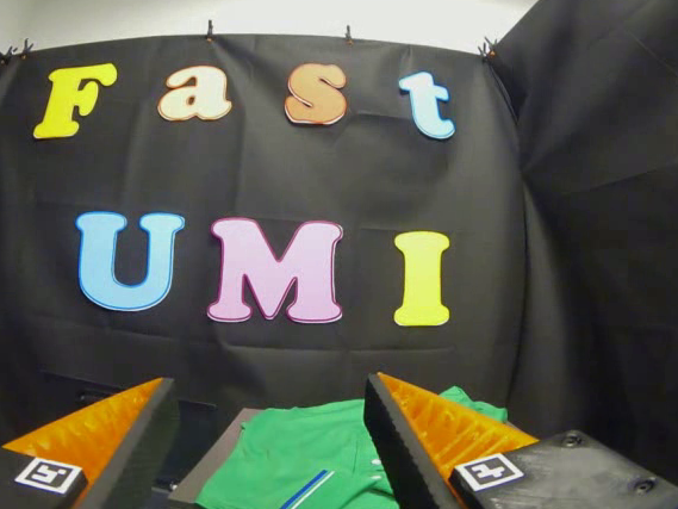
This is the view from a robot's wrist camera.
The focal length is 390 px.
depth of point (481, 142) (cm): 116
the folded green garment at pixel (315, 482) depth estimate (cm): 30
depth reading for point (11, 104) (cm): 91
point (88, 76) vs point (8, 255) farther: point (88, 76)
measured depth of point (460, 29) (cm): 137
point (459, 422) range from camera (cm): 11
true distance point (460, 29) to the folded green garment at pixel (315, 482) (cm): 180
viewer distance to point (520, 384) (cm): 98
